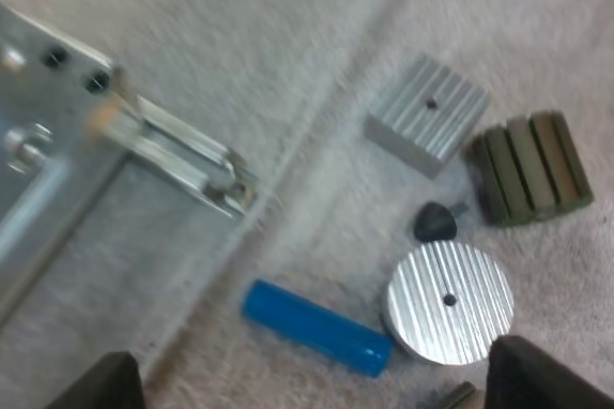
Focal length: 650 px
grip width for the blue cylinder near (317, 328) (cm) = 1.6
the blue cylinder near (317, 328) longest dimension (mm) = 63
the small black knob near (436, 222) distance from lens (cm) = 28.0
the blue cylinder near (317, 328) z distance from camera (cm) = 26.4
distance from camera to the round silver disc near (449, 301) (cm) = 25.3
